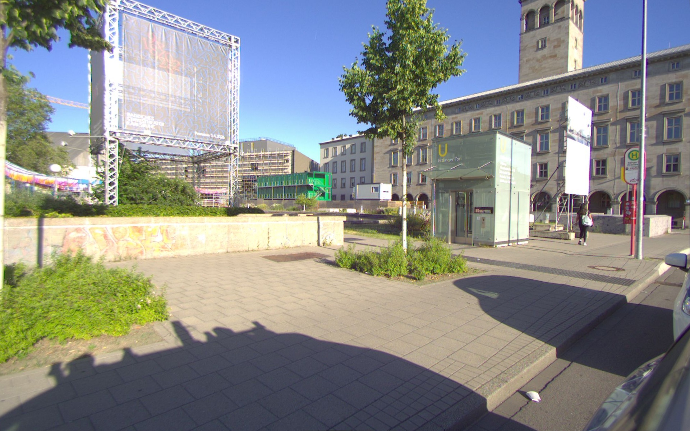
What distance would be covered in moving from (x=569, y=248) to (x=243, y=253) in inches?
453

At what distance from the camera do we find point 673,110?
139 feet

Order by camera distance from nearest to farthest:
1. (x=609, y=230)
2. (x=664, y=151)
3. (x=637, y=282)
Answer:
(x=637, y=282) < (x=609, y=230) < (x=664, y=151)

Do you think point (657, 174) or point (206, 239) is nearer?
point (206, 239)

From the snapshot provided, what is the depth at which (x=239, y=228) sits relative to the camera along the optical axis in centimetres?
967

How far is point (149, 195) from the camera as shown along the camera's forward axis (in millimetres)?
14403

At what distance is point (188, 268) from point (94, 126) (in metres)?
12.4

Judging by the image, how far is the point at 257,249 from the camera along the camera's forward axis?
32.3 ft

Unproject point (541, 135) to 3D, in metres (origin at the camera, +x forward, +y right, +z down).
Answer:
(53.32, 29.97, -10.92)

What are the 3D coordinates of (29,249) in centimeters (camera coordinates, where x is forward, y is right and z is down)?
(680, -593, 69)

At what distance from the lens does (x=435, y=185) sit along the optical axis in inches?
595

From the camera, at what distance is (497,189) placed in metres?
13.2

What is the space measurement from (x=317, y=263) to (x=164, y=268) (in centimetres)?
315

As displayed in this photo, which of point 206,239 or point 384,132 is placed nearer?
point 384,132

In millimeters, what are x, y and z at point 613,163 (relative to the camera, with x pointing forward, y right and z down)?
(46821, 35862, -6012)

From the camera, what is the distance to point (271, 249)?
32.7 ft

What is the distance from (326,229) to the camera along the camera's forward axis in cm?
1169

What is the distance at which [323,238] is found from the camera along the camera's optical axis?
1162 cm

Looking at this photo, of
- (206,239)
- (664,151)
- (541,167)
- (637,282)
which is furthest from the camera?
(541,167)

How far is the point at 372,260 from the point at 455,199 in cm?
853

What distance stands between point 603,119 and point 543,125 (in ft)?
24.1

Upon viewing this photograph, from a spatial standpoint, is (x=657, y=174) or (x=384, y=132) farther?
(x=657, y=174)

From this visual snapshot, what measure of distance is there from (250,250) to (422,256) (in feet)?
15.5
